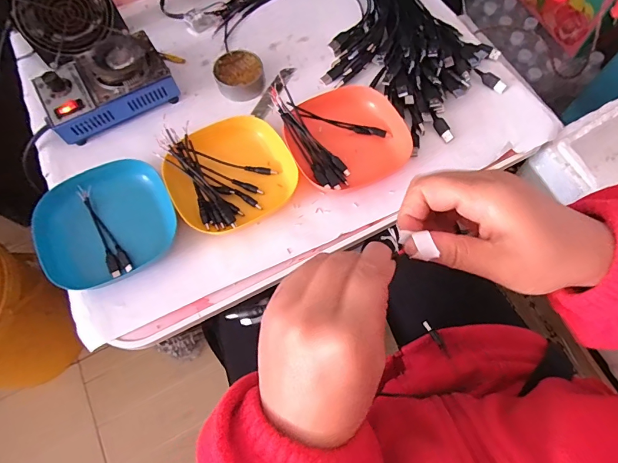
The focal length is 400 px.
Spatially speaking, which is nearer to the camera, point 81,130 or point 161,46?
point 81,130

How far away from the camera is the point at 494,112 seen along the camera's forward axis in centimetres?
50.2

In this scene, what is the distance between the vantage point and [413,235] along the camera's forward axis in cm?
23.9

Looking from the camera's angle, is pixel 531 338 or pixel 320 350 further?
pixel 531 338

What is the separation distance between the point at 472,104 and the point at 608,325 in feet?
1.171

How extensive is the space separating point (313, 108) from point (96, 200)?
28.0 centimetres

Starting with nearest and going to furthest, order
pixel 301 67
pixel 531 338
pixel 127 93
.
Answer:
pixel 531 338 < pixel 127 93 < pixel 301 67

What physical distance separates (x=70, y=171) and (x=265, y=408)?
0.418 metres

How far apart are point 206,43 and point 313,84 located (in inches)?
6.74

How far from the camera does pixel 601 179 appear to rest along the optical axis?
2.285 feet

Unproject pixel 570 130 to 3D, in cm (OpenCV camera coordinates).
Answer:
(35.3, -13.6, 50.6)

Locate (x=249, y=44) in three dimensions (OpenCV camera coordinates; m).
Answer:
(-0.083, -0.266, 0.569)

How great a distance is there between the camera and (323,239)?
44.4cm

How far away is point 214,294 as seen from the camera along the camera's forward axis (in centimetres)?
43.2

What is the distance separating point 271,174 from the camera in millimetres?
482

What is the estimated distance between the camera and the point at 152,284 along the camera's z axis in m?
0.437

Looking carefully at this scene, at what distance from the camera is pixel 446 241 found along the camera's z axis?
234mm

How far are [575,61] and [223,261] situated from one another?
3.135 feet

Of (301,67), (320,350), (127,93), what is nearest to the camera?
(320,350)

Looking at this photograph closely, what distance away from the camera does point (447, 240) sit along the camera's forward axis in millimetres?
234

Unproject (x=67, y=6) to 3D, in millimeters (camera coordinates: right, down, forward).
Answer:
(-305, -286, 529)

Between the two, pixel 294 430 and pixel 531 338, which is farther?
pixel 531 338

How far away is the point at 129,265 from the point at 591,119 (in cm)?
60.9
